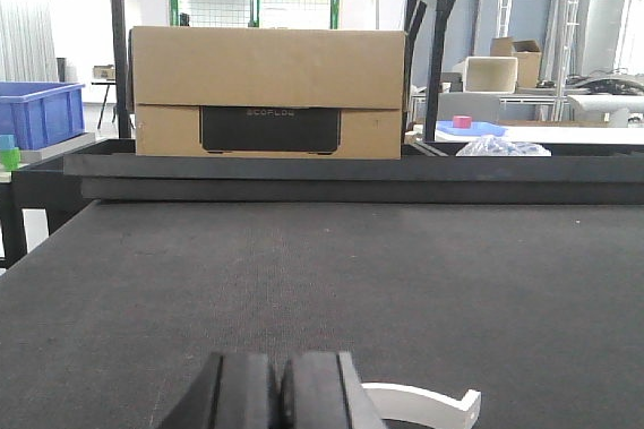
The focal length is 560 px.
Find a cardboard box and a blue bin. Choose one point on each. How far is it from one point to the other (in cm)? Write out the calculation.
Cardboard box: at (250, 92), depth ≈ 92.7 cm
Blue bin: at (41, 113), depth ≈ 153.9 cm
Gap across the image ≈ 60.0 cm
Depth gap = 153.9 - 92.7 = 61.2 cm
Distance = √(gap across the image² + depth gap²) = √(60.0² + 61.2²) = 85.7 cm
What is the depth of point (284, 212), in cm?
89.5
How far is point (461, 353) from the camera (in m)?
0.468
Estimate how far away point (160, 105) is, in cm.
93.2
